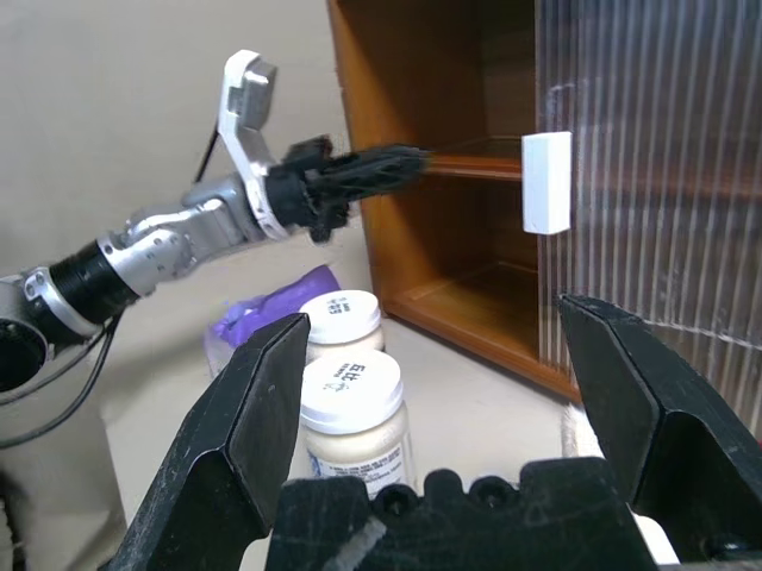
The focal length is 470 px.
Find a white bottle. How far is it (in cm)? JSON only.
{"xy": [353, 405], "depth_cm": 20.0}
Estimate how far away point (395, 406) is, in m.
0.213
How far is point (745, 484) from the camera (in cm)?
5.7
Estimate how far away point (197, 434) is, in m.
0.069
